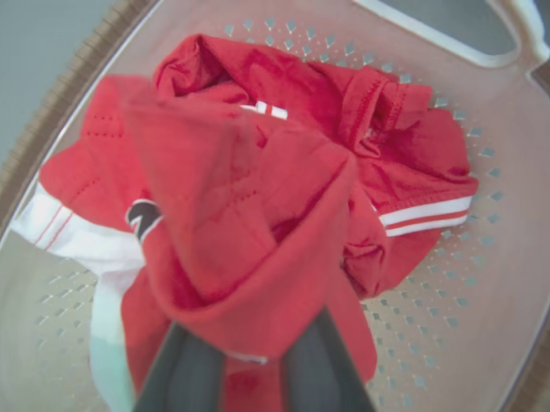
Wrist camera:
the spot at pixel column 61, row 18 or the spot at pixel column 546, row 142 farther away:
the spot at pixel column 61, row 18
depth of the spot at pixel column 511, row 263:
129 mm
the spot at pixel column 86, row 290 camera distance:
203 mm
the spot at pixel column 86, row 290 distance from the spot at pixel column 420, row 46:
271 mm
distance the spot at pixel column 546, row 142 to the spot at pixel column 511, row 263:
56 mm
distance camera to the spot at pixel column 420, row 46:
145 mm
